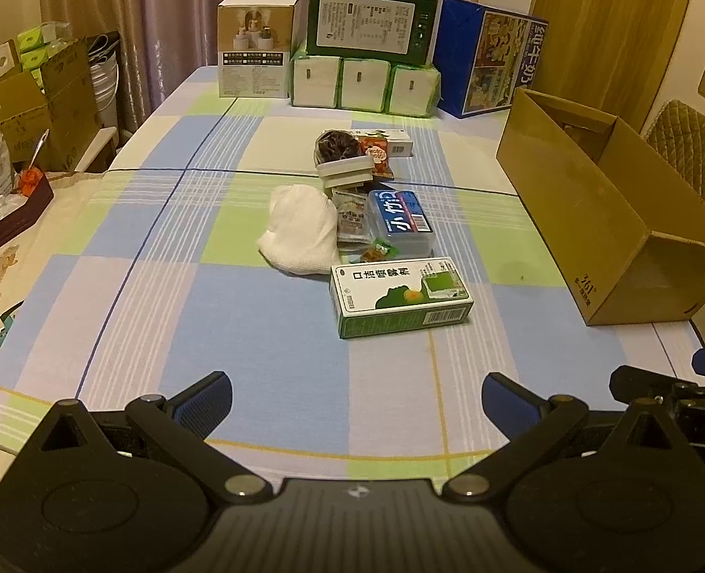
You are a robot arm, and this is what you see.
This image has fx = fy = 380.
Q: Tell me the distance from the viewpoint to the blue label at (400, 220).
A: 38.0 cm.
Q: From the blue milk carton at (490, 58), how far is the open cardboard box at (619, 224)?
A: 46.4 cm.
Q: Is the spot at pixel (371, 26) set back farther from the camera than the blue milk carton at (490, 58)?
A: Nope.
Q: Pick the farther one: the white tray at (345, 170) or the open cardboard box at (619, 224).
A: The white tray.
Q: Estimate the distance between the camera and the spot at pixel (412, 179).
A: 49.3 cm.
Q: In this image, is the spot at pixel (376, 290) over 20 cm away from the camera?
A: Yep.
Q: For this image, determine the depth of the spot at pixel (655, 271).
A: 28.8 cm.
